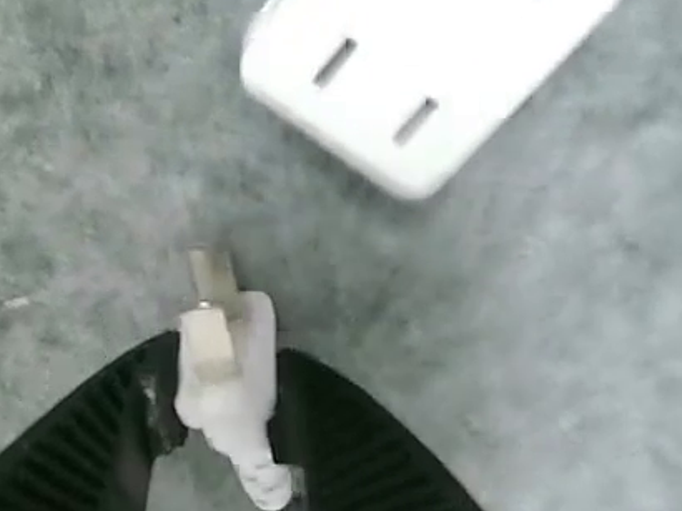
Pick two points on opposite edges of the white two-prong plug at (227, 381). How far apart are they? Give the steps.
Actual span ≈ 1.4 cm
Edges: (178, 386), (274, 377)
Span in pixels = √((274 - 178)² + (386 - 377)²) = 96 px
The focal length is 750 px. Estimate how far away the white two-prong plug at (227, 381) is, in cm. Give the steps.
Depth = focal length × actual span / span in pixels = 750 × 1.4 / 96 = 10.9 cm
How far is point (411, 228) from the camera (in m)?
0.117
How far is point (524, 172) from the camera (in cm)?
11.3
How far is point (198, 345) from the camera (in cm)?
10.8
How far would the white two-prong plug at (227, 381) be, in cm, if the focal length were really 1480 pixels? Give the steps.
Depth = focal length × actual span / span in pixels = 1480 × 1.4 / 96 = 21.6 cm
